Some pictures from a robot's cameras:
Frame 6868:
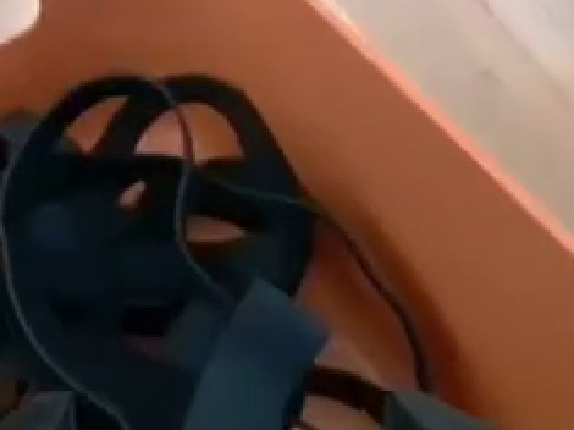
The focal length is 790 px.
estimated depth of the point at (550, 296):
17.2cm
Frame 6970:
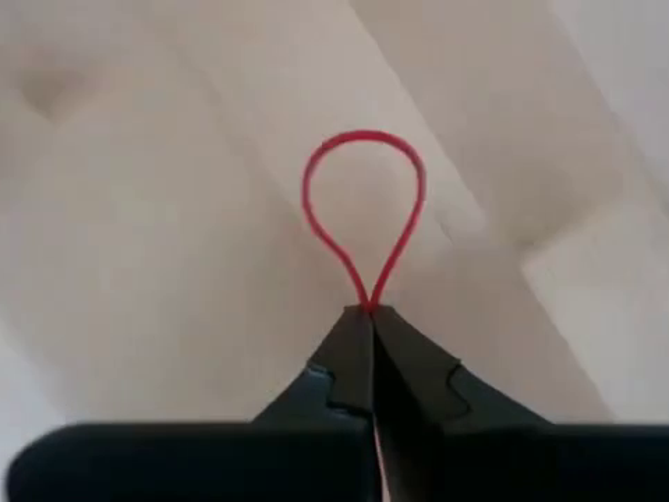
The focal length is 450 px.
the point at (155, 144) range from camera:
13.4cm
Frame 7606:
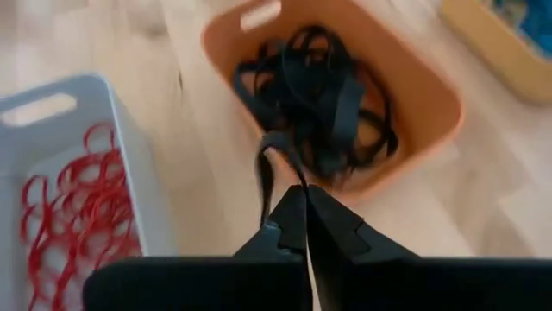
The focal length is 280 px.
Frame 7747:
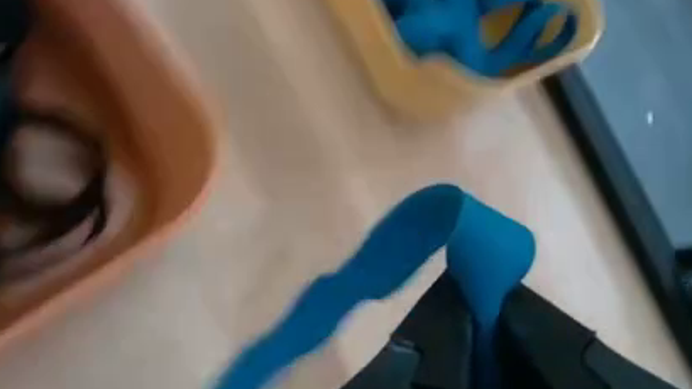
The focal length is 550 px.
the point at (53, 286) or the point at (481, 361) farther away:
the point at (53, 286)
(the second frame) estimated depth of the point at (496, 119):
13.2cm
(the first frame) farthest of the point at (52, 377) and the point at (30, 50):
the point at (30, 50)
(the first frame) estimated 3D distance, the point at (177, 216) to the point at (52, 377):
5.2cm
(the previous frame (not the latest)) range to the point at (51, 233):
25.1cm
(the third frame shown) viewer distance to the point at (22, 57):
35.1cm
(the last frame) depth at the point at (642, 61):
195.4cm
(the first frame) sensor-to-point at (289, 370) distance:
16.6cm
